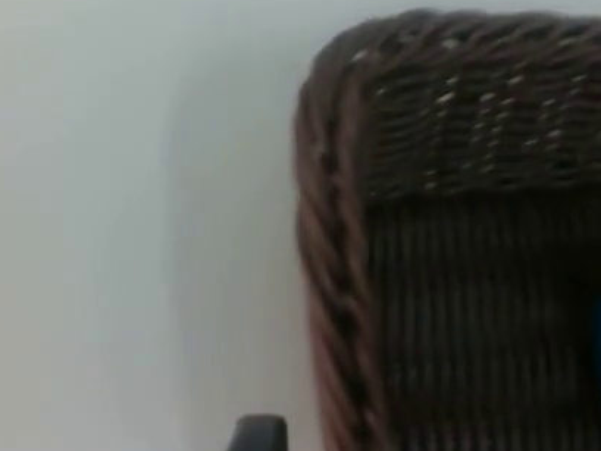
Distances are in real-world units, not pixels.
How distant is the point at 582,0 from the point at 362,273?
0.186 meters

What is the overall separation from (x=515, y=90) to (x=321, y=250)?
8.7 cm

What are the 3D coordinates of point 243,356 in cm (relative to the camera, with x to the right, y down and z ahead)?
(-1.8, 4.1, 27.9)

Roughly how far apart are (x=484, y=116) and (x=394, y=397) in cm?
9.0

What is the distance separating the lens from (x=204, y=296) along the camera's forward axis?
0.280m

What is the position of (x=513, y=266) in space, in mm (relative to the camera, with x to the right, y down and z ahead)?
(71, 14, 304)

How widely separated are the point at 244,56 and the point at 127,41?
0.039 m

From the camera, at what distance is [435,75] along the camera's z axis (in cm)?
25.3

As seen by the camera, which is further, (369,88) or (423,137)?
(423,137)

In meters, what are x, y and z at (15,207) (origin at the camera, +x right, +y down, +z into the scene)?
(-0.086, -0.005, 0.270)

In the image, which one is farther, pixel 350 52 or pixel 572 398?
pixel 572 398

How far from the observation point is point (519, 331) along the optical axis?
0.298 meters

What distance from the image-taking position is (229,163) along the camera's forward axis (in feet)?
0.961

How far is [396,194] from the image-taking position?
292 millimetres

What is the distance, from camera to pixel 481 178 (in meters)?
0.302

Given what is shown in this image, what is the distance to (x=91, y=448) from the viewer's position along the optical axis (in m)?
0.260

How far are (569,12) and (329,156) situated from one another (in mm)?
166

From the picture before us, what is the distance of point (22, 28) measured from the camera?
284mm

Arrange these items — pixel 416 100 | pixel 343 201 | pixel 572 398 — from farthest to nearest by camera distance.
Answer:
1. pixel 572 398
2. pixel 416 100
3. pixel 343 201

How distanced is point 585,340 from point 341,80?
13.2cm

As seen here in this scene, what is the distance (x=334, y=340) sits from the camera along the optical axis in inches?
8.58

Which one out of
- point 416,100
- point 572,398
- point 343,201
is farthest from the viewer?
point 572,398
